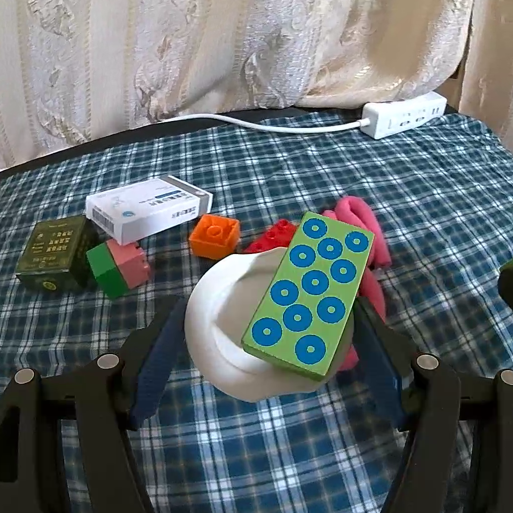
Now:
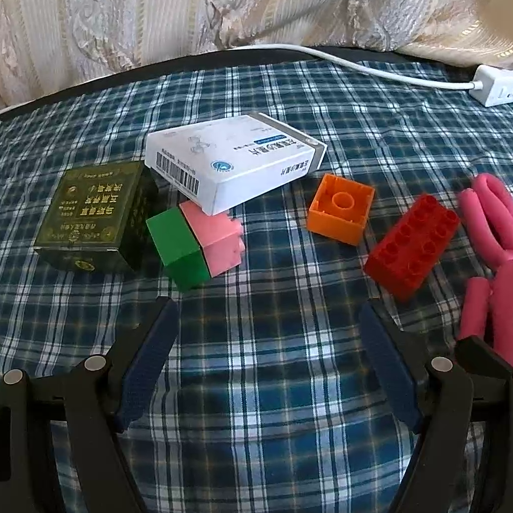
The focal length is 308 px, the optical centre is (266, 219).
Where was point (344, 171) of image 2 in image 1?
[228, 212]
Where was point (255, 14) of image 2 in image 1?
[174, 92]
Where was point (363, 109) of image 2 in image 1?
[254, 161]
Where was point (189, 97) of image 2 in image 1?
[124, 166]
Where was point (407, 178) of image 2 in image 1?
[279, 210]
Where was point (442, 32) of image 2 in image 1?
[335, 81]
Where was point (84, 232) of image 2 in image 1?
[49, 262]
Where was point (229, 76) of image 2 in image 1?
[156, 147]
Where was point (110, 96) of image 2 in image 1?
[68, 166]
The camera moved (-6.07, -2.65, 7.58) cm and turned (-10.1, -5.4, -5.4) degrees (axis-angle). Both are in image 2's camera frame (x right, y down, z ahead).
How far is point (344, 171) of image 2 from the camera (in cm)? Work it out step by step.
In image 1: (228, 212)
Lens distortion: small
Without the rotation = (228, 212) rotated by (10.1, 5.4, 5.4) degrees = (260, 155)
Parallax in x = 260 - 344 = -84 px
Pixels from centre = 260 - 266 = -6 px
Depth = (focal length * move right - pixels from centre * move ahead) / parallax = (308 * (-6.07) - (-6) * 7.58) / (-84) = (-1869.56 - (-45.48)) / (-84) = -1824.08 / (-84) = 21.7 cm
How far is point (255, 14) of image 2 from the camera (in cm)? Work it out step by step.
In image 1: (174, 92)
Lens distortion: too large to triangulate
Estimated depth ≈ 29.0 cm
